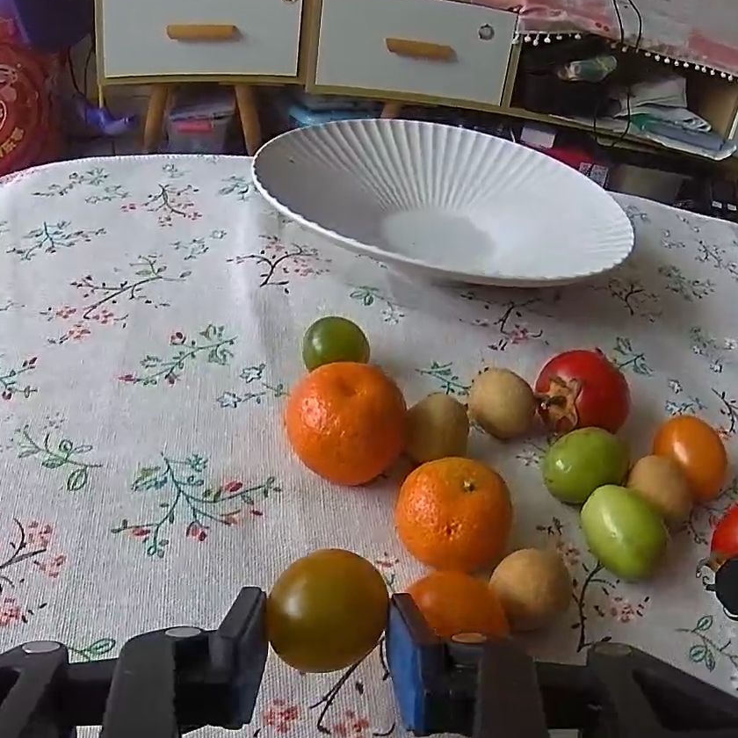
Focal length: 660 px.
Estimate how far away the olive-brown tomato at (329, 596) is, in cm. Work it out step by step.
Real size: about 2.8 cm
Endpoints: (329, 549), (329, 672)
Apparent size = 672 - 549 = 123 px
Distance from the camera = focal length * real size / apparent size = 660 * 2.8 / 123 = 15.0 cm
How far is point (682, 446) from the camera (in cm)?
22.3
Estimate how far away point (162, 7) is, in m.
0.91
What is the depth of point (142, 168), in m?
0.40
